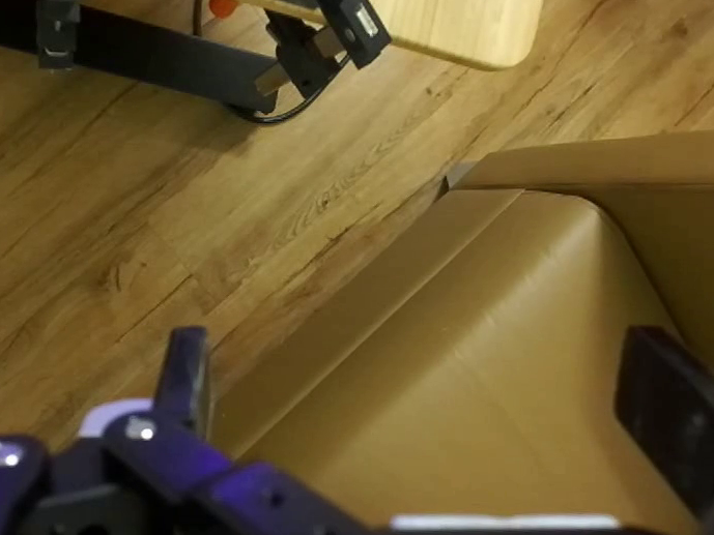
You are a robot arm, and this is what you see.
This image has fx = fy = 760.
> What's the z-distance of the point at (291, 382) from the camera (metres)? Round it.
1.04 m
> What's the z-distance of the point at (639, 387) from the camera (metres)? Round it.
0.16 m
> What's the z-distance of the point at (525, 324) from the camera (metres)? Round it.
0.87 m
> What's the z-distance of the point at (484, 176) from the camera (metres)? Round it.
1.21 m
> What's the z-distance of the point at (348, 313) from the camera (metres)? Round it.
1.13 m
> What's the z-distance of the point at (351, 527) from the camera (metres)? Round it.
0.09 m
